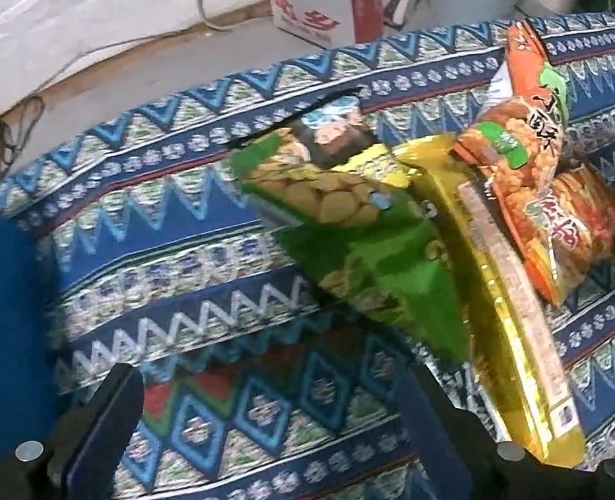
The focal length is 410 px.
Please identify which of the point at (x=324, y=361) and the point at (x=431, y=56) is nearest the camera.
The point at (x=324, y=361), I think.

Is the point at (x=415, y=281) nearer than 0.4m to the camera or not?
Yes.

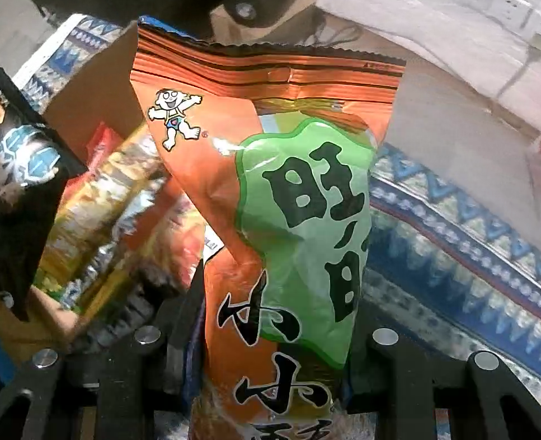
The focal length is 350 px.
Please identify which of the point at (x=530, y=37) and the point at (x=272, y=158) is nearest the camera.
The point at (x=272, y=158), I think.

Is the point at (x=178, y=211) nearer than 0.11m to the camera or not?
No.

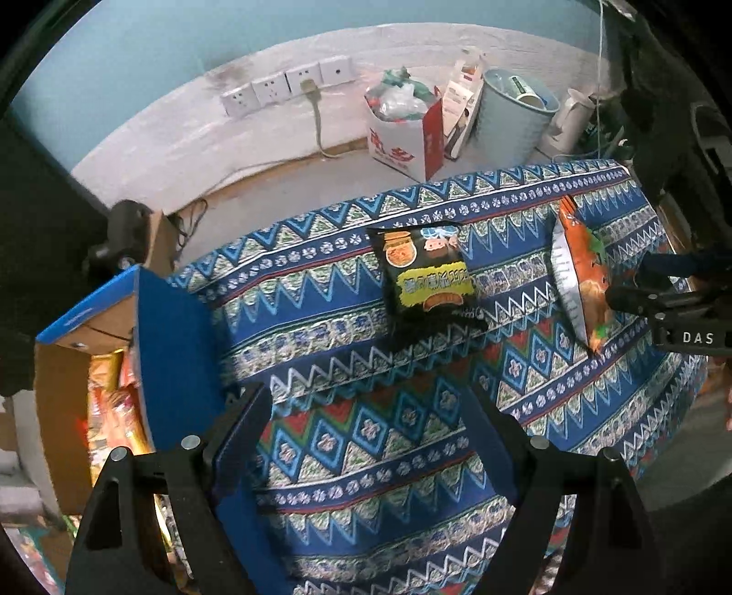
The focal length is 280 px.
Please identify which of the point at (x=470, y=128) and the point at (x=509, y=373) is nearest the camera.
The point at (x=509, y=373), I think.

Is the point at (x=340, y=438) nearer than 0.45m to the camera or not?
Yes.

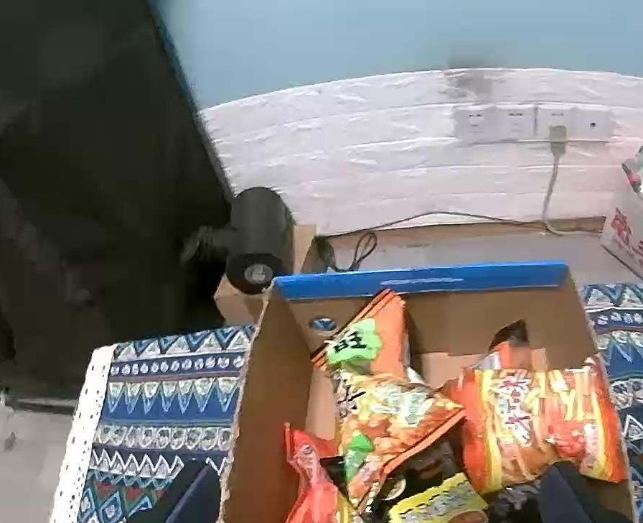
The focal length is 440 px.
Please identify which of the point at (x=529, y=481) and the point at (x=329, y=442) is nearest the camera.
The point at (x=529, y=481), I think.

Is the point at (x=427, y=195) nearer than 1.3m to the camera or not?
Yes.

